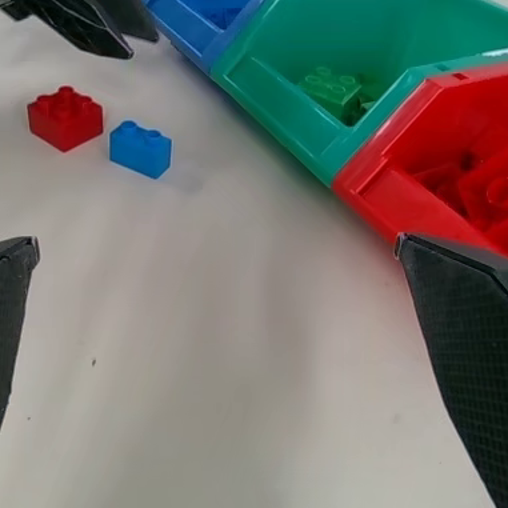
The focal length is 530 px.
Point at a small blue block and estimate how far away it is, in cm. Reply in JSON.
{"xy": [139, 150], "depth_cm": 29.1}
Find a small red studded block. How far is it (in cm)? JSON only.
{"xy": [64, 118], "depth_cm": 29.9}
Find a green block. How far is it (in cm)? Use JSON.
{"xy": [396, 31], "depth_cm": 38.3}
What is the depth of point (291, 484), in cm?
17.6
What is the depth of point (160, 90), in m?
0.370
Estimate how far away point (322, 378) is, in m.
0.208
